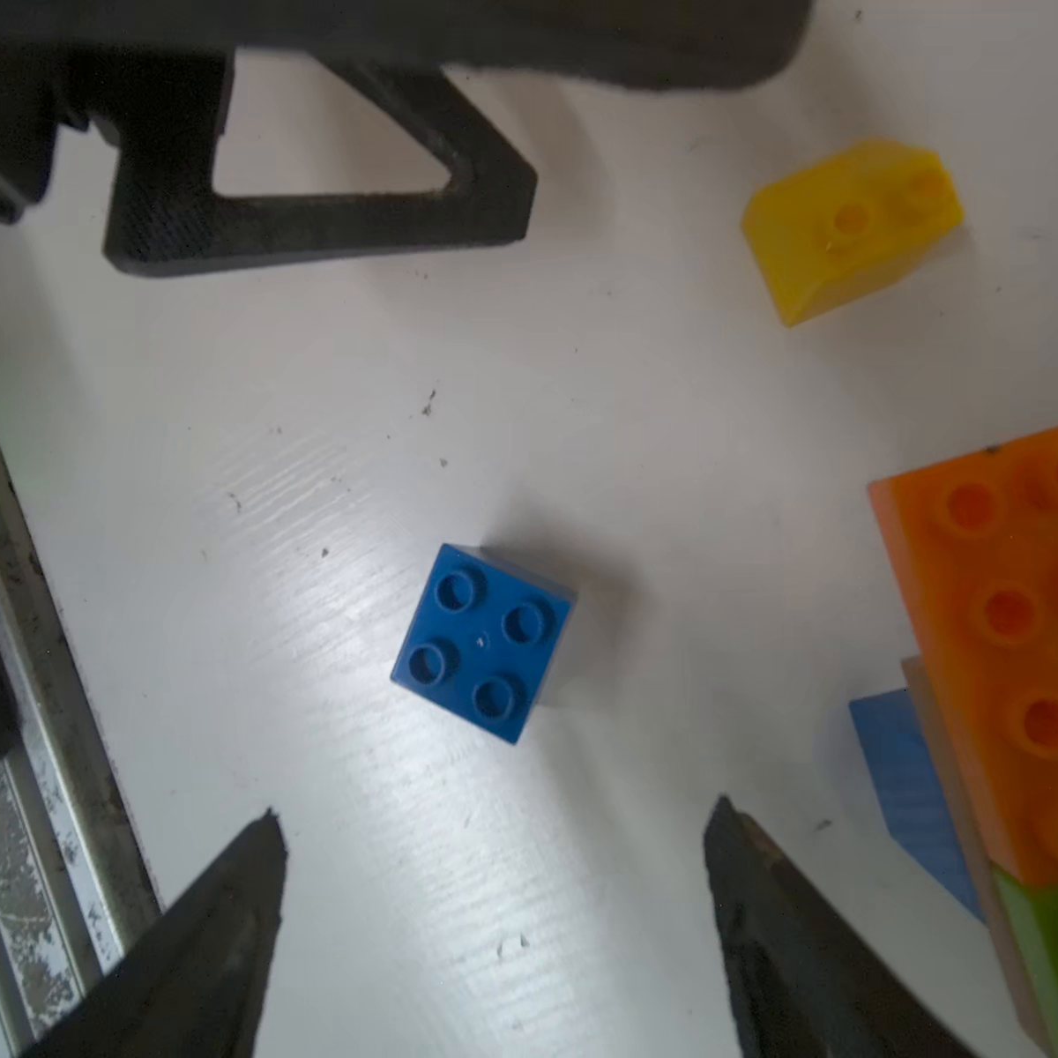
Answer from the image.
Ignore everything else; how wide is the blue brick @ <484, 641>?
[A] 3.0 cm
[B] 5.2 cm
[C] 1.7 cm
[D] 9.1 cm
[A]
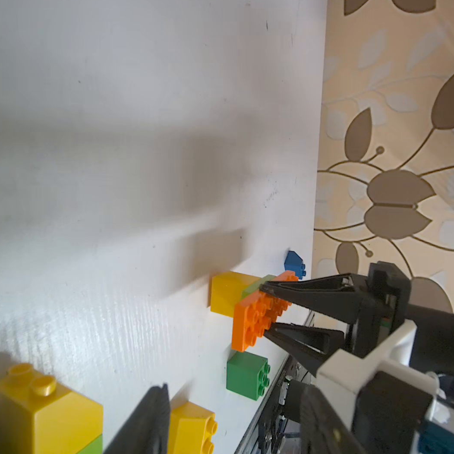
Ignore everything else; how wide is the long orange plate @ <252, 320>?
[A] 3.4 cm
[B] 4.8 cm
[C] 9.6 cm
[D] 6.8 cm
[B]
